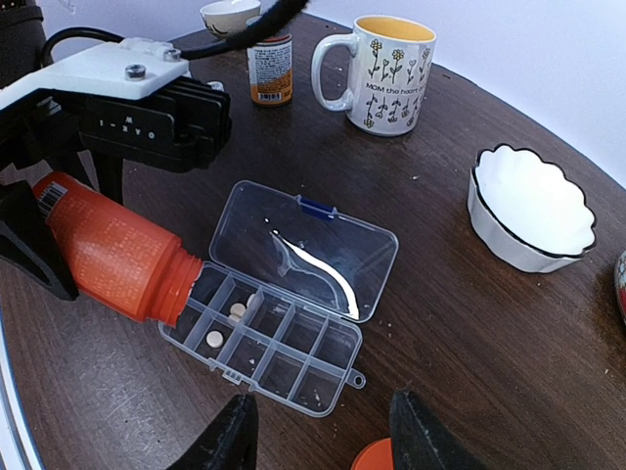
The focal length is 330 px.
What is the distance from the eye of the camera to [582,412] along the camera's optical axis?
177 mm

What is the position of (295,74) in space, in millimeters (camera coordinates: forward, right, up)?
(450, -33, 232)

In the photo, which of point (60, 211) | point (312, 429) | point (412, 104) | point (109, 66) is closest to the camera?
point (109, 66)

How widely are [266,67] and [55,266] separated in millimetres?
312

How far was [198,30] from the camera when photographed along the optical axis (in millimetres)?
630

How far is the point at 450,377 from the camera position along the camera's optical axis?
0.668 feet

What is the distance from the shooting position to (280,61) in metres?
0.345

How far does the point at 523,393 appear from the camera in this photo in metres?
0.193

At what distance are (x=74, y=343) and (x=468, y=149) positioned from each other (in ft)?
1.447

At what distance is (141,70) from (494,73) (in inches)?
21.77

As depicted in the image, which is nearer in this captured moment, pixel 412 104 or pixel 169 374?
pixel 169 374

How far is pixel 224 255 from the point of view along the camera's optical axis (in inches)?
10.18

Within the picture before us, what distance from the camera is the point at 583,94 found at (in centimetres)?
35.5

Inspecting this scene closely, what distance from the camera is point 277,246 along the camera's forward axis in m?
0.266

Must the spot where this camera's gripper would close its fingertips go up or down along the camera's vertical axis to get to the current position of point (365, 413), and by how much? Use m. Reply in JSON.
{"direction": "down", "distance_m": 0.061}

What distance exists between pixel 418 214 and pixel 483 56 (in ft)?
1.216

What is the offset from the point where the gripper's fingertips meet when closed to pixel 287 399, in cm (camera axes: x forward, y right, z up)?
(9.7, -2.1, -4.9)

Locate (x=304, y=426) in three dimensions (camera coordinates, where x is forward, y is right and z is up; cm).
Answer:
(18.3, -0.8, -12.1)

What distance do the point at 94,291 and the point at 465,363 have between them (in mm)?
238

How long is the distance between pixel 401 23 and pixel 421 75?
0.078 meters

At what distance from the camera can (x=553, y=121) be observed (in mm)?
418

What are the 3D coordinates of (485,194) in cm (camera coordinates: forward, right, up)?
(29.7, 16.5, 3.8)

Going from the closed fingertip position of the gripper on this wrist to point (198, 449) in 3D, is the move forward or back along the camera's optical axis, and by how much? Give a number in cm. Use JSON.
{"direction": "back", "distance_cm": 3.1}

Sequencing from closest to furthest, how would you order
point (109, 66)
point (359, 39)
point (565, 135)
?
point (109, 66) → point (359, 39) → point (565, 135)

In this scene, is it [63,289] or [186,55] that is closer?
[186,55]

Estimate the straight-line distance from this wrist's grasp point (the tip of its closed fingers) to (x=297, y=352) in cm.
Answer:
11.4

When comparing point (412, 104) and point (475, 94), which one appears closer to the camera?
point (412, 104)
